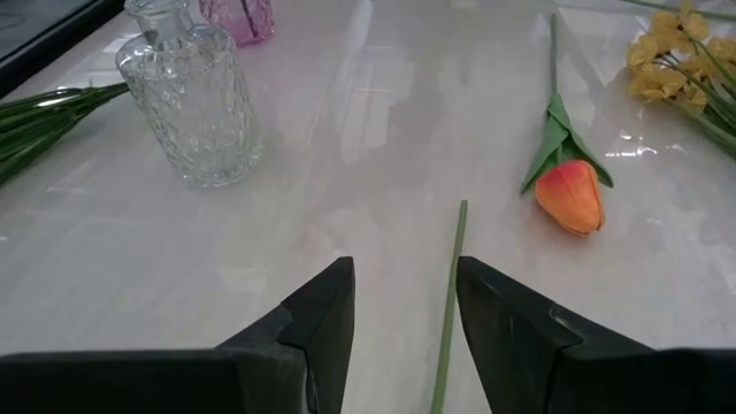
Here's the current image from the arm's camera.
Input: How should the jaws travel relative to themselves to get to the green stem near (x=443, y=363) in mm?
Output: Right by 24 millimeters, down by 72 millimeters and forward by 44 millimeters.
Input: distance left right from fingers to the pink vase near (x=244, y=16) in mm?
Output: Left by 143 millimeters.
Input: Must the end effector translate rightward to align with the orange tulip near (x=568, y=194)? Answer yes or no.
Output: Yes.
Input: In the wrist image, what vertical offset does the pink vase near (x=244, y=16) have from the end effector's pointing axis in mm?
Output: Up by 114 millimeters.
Input: How deep is the orange tulip near (x=568, y=194) relative to the fingertips, in the gripper's pointing direction in mm?
Output: 105 millimeters.
